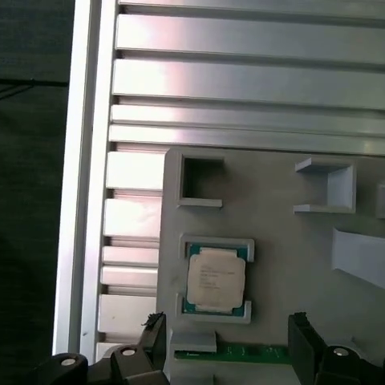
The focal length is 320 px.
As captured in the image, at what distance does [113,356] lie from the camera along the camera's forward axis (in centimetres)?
10.8

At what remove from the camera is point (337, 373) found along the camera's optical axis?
0.310 feet

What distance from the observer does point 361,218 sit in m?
0.255

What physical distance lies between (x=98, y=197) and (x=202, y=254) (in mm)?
101

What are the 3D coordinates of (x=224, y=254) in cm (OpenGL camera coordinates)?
(2.5, -4.8, -24.3)

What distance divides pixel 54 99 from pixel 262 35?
3.463 ft

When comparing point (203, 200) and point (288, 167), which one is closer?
point (203, 200)

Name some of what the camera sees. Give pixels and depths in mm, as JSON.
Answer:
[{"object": "cpu", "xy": [216, 279], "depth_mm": 241}]

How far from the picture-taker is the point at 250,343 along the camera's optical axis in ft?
0.829

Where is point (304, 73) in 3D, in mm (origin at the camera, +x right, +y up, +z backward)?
(96, 102, -268)

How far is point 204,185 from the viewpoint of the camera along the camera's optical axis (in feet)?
0.856

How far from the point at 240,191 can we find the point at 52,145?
1.041m

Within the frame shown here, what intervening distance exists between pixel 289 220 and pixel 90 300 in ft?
0.584

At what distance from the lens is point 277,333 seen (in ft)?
0.828

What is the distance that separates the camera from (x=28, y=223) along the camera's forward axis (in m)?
1.123

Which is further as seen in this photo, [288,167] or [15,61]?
[15,61]

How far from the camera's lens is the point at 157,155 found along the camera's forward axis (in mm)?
270

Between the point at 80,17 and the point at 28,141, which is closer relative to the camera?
the point at 80,17
